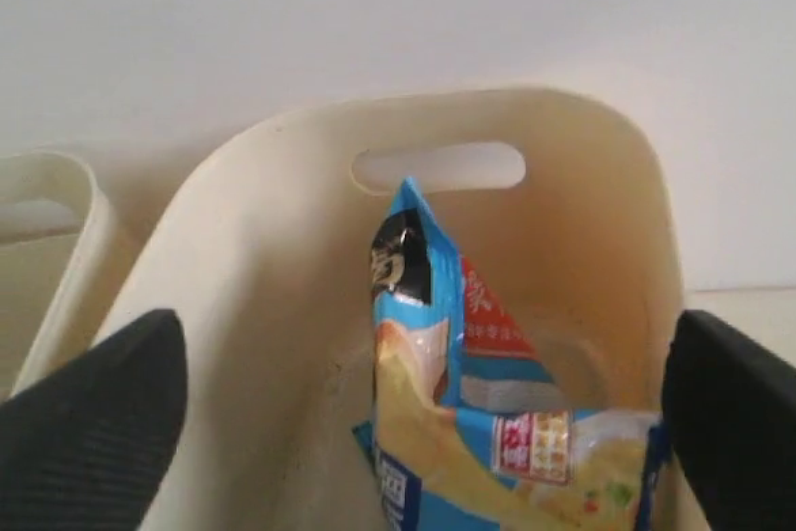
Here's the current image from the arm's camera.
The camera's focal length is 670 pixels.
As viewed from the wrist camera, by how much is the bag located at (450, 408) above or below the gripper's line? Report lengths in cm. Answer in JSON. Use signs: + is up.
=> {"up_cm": -5}
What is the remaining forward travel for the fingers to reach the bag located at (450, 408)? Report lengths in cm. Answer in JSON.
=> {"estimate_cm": 5}
